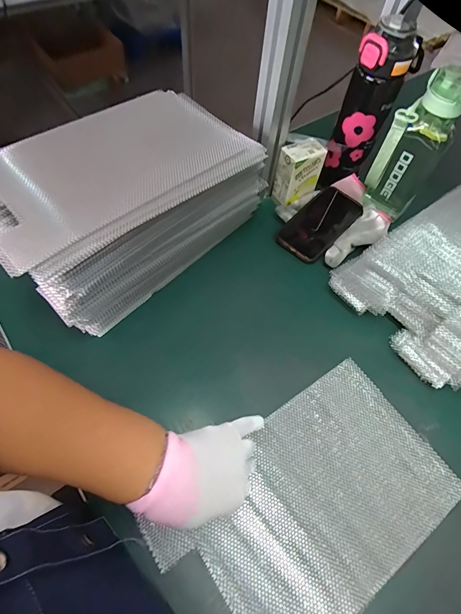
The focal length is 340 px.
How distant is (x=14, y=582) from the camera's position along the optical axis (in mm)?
191

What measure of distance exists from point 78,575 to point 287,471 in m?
0.243

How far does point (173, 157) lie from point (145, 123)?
0.086 metres

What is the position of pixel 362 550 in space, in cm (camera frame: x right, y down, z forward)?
(14.1, 26.0, 36.0)

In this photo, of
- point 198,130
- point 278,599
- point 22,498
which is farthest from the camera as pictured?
point 198,130

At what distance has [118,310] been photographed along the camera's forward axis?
1.573 feet

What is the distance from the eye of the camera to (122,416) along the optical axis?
1.021 feet

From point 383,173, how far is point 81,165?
50.2 centimetres

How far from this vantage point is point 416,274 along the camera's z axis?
47.0cm

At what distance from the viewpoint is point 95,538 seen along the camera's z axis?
260 mm

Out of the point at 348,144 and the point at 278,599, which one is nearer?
the point at 278,599

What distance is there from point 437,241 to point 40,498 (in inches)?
21.92

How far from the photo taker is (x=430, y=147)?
50.4 cm

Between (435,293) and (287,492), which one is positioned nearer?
(287,492)

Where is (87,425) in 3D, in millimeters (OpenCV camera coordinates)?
(-125, 103, 295)

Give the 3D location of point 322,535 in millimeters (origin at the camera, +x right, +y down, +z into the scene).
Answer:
(100, 249, 368)

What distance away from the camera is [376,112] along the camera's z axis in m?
0.522

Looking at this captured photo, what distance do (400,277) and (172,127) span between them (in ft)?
1.562

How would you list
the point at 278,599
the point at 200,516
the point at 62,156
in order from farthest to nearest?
the point at 62,156
the point at 278,599
the point at 200,516

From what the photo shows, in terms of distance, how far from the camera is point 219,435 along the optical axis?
1.084ft

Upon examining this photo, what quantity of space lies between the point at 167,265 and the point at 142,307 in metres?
0.072

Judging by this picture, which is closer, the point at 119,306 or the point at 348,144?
the point at 119,306

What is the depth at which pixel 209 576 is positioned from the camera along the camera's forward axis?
1.137 feet
